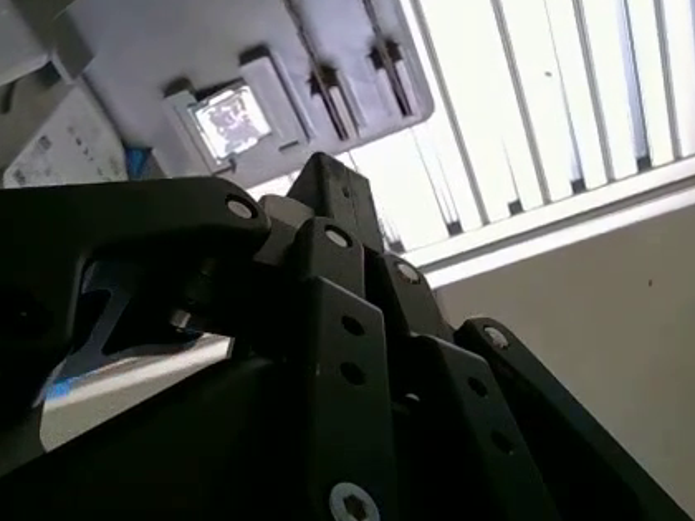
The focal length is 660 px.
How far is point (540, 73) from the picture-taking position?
0.364 metres

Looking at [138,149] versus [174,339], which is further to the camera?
[138,149]

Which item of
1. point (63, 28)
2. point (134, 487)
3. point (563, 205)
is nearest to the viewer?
point (134, 487)

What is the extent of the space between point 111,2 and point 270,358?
0.960 feet

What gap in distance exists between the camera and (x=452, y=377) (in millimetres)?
92

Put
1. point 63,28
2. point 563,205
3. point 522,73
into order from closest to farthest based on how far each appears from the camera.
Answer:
point 63,28, point 522,73, point 563,205

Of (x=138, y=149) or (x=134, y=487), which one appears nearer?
(x=134, y=487)

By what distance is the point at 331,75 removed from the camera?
1.144 ft

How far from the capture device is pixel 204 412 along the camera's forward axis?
0.076 meters

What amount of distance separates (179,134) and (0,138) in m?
0.112

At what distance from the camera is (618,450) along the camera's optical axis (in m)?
0.100

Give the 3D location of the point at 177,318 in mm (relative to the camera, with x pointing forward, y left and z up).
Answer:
(103, 27, -9)

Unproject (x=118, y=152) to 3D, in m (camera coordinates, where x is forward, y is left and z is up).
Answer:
(0.350, 0.127, 0.059)

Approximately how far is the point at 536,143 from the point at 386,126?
93 millimetres

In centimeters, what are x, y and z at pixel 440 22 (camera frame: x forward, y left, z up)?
(34.2, -4.9, 12.6)

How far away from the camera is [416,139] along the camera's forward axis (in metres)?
0.385

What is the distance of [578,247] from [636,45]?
0.457 ft

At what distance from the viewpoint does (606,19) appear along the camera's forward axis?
1.140 ft

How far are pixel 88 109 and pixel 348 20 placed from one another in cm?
14.5

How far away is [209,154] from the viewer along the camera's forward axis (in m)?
0.366

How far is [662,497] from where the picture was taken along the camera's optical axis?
0.093 metres

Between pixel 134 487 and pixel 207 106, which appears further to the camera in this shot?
pixel 207 106
